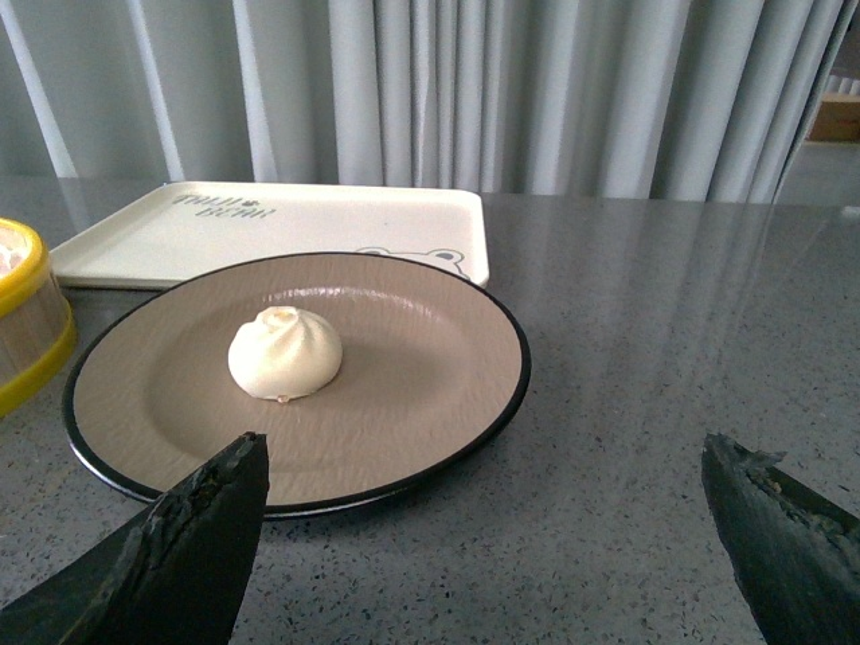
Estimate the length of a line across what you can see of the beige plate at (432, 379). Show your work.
Physical size: about 21.0 cm
Opposite edges: (65, 418), (527, 352)
Apparent size = sqrt((527 - 65)^2 + (418 - 352)^2) = 467 px
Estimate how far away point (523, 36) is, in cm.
61.8
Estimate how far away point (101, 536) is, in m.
0.230
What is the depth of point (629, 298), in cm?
43.9
